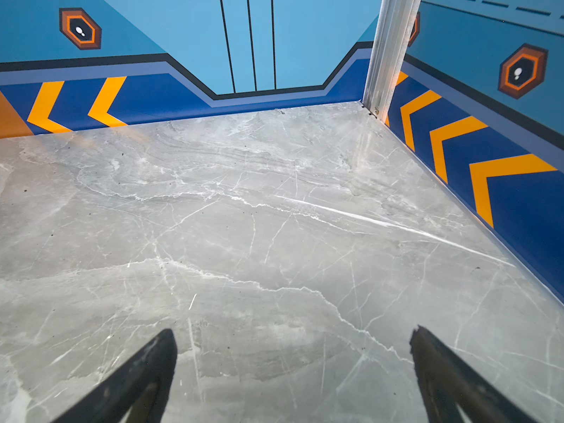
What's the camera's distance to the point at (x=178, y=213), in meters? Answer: Looks like 0.252 m.
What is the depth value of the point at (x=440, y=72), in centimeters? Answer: The depth is 32.0 cm.
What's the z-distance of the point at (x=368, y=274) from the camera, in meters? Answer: About 0.201 m from the camera.
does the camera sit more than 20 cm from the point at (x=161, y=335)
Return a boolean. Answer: false
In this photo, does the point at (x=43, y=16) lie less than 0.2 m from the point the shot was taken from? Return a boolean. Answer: false
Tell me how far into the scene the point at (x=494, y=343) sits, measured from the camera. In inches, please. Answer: Close to 6.4 in.
